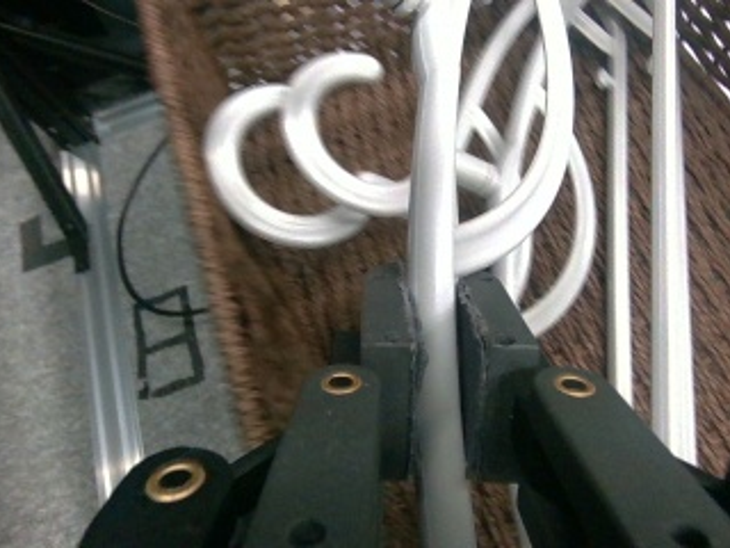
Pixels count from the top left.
**Question:** What depth would a depth sensor at the camera report for the spot at 286,199? Use inches.
**Answer:** Roughly 10.6 in.

**Question:** From the camera's point of view, is the spot at 58,195 more than 30 in away?
**Answer:** yes

**Question:** What distance is the spot at 696,222 from the camera at? Use inches.
**Answer:** Its depth is about 9.5 in.

**Question:** Tell me how far into the scene the spot at 712,263 sits, measured from the camera. Use inches.
**Answer:** That's 9.2 in.

**Question:** Determine the distance from the spot at 564,81 to the spot at 712,263. Use inches.
**Answer:** ~6.7 in

**Question:** nearer the camera? the spot at 286,23 or the spot at 564,81
**Answer:** I'd say the spot at 564,81.

**Question:** Distance of the spot at 696,222 relative to the spot at 286,23? Use inches.
**Answer:** Around 9.4 in.

